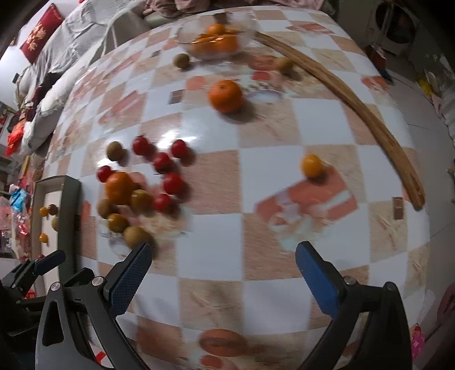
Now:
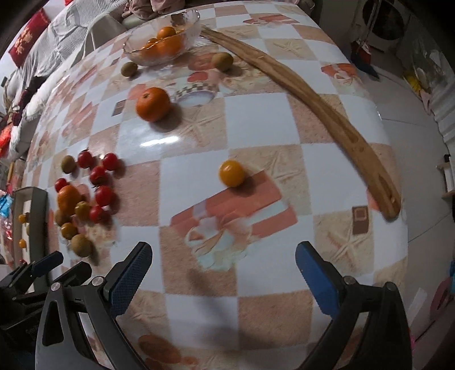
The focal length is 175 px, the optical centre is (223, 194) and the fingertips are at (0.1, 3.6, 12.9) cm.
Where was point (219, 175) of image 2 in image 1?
[301, 166]
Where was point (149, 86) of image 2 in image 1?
[209, 79]
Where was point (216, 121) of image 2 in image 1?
[288, 119]
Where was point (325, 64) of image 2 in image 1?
[363, 76]
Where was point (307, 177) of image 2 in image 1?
[362, 172]
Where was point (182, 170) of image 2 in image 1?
[262, 160]
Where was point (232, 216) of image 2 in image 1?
[311, 202]
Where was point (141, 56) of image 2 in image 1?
[199, 48]
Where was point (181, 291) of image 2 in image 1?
[261, 277]
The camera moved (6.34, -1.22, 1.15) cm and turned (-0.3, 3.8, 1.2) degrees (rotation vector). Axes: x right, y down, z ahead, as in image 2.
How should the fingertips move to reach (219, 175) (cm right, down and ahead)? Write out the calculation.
In image 1: (301, 166)
Lens distortion: too large to triangulate
Depth ~ 13.5 cm
Right of the camera = (x - centre x) * depth / focal length = (219 - 223) * 13.5 / 175 = -0.3 cm
Down from the camera = (y - centre y) * depth / focal length = (175 - 194) * 13.5 / 175 = -1.5 cm
Offset = (right, down, depth) - fingertips = (-0.3, -1.5, 13.5) - (0.1, 3.6, 12.9) = (-0.4, -5.1, 0.6) cm
If I closed now, would that point be between the fingertips? no
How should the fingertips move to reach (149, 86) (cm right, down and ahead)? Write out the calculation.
In image 1: (209, 79)
Lens distortion: too large to triangulate
Depth ~ 18.6 cm
Right of the camera ~ -9.9 cm
Down from the camera ~ -14.4 cm
Offset = (right, down, depth) - fingertips = (-9.9, -14.4, 18.6) - (0.1, 3.6, 12.9) = (-10.0, -18.0, 5.7) cm
If I closed now, would that point be between the fingertips? no
